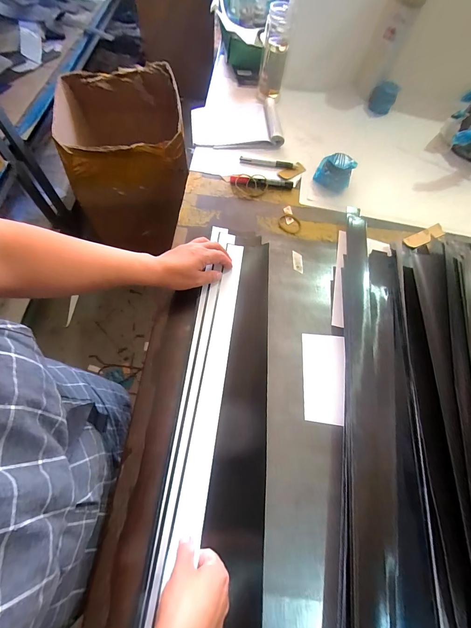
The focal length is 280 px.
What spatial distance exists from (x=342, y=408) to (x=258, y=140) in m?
0.644

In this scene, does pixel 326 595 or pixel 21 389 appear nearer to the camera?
pixel 21 389

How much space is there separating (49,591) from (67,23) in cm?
137.7

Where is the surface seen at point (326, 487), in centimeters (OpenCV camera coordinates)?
(12.7, 24.3, 39.8)

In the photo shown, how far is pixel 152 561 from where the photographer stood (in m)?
0.349

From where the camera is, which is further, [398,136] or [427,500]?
[398,136]

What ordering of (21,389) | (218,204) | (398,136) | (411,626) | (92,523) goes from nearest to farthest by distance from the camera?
(21,389) → (92,523) → (411,626) → (218,204) → (398,136)

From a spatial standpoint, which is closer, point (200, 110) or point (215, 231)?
point (215, 231)

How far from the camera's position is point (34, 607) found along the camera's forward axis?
0.575 feet

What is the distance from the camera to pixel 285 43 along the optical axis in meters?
0.647

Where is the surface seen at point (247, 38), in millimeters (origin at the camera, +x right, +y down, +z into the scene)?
(34, -784, 811)

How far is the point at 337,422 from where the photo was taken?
0.440 m

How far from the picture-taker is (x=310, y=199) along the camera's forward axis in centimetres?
62.6

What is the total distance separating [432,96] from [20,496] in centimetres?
111.3

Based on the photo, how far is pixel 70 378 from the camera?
0.434 metres

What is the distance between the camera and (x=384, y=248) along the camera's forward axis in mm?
561

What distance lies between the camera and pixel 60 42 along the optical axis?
0.905 metres

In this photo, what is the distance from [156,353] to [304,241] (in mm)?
360

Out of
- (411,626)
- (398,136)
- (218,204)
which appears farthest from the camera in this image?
(398,136)

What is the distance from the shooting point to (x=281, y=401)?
457 mm

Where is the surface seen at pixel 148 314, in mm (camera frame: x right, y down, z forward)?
(-397, 3, 1292)

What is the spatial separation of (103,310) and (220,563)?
1.135 metres

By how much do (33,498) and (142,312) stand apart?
114.5 cm
